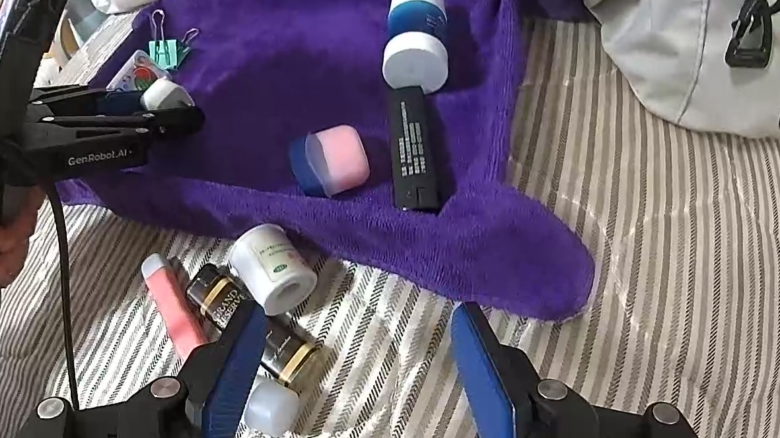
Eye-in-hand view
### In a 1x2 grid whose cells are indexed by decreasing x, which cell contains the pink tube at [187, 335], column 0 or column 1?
column 1

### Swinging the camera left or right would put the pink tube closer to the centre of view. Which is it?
left

